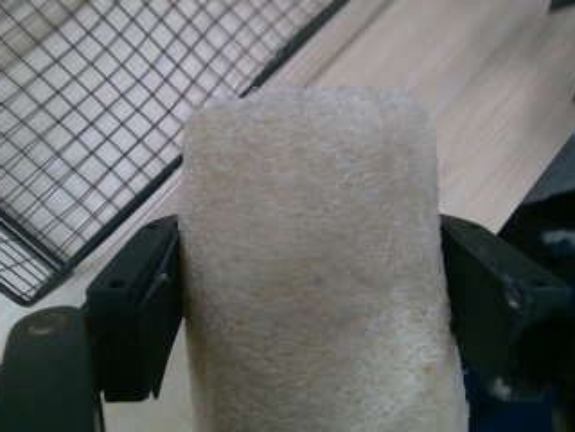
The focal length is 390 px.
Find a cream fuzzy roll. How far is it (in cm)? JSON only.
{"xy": [322, 346], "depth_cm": 7.5}
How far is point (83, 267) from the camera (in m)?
0.23
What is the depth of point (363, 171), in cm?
7.6
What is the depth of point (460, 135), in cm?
31.0
